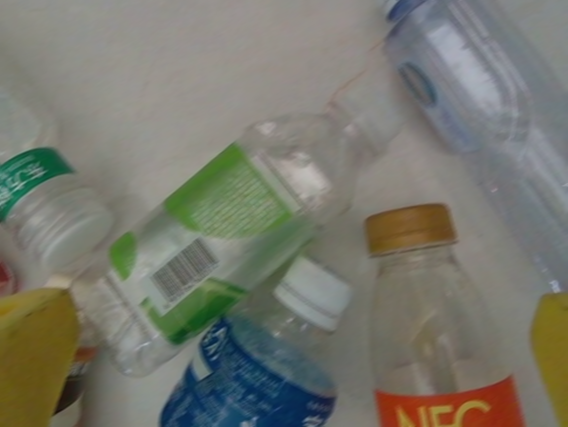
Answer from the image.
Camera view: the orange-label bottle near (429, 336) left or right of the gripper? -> right
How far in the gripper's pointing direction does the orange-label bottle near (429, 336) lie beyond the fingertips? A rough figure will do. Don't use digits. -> six centimetres
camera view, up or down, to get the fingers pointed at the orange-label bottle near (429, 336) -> down
